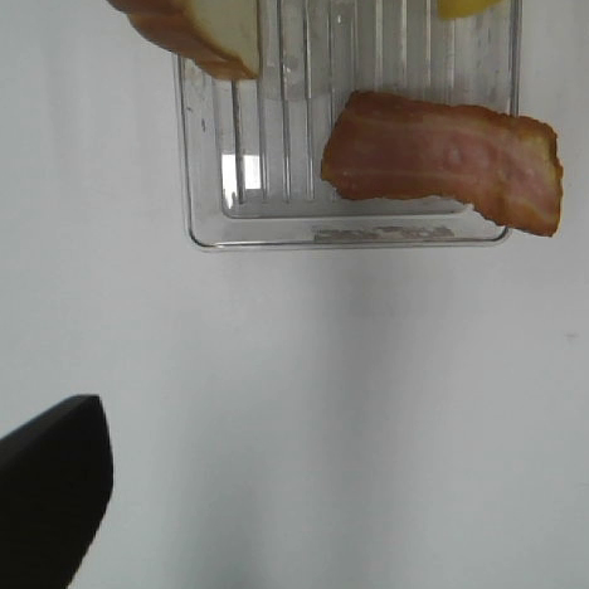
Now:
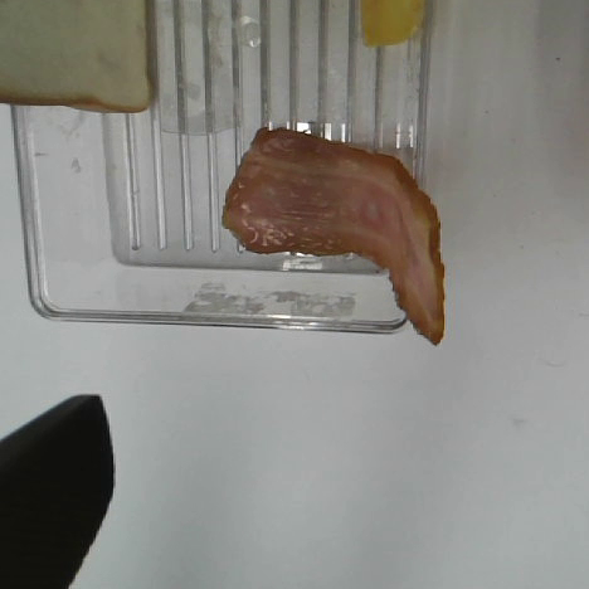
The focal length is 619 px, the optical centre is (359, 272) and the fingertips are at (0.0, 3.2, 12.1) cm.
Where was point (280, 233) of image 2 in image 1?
[372, 180]
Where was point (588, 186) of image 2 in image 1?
out of view
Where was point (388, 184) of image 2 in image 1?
[472, 128]
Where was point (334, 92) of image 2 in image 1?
[413, 60]
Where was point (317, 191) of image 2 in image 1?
[404, 143]
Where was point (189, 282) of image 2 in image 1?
[296, 226]
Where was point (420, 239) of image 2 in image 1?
[531, 155]
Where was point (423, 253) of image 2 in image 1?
[536, 164]
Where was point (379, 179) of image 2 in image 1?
[462, 126]
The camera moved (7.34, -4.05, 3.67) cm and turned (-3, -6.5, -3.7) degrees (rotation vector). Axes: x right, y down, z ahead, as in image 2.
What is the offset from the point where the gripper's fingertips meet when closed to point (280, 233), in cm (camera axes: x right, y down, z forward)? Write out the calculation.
Match in image 1: (372, 180)
Lens distortion: small
Without the rotation = (372, 180) rotated by (3, 6.5, 3.7) degrees = (450, 149)
Disparity in x = 450 - 280 = 170 px
Pixels from centre = 450 - 359 = 91 px
Depth = (focal length * move right - pixels from centre * move ahead) / disparity = (619 * 7.34 - 91 * 3.67) / 170 = (4543.46 - 333.97) / 170 = 4209.49 / 170 = 24.8 cm
Right of the camera = (x - centre x) * depth / focal length = (280 - 359) * 24.8 / 619 = -3.2 cm
Down from the camera = (y - centre y) * depth / focal length = (233 - 272) * 24.8 / 619 = -1.6 cm
Offset = (right, down, depth) - fingertips = (-3.2, -1.6, 24.8) - (0.0, 3.2, 12.1) = (-3.2, -4.8, 12.7) cm
Between the fingers? no
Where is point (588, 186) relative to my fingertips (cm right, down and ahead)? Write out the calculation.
Match in image 1: out of view, so can't triangulate
Depth by eye: about 24.6 cm
Right of the camera = (x - centre x) * depth / focal length = (588 - 359) * 24.6 / 619 = 9.1 cm
Down from the camera = (y - centre y) * depth / focal length = (186 - 272) * 24.6 / 619 = -3.4 cm
Offset = (right, down, depth) - fingertips = (9.1, -3.4, 24.6) - (0.0, 3.2, 12.1) = (9.1, -6.6, 12.5) cm
Between the fingers? no
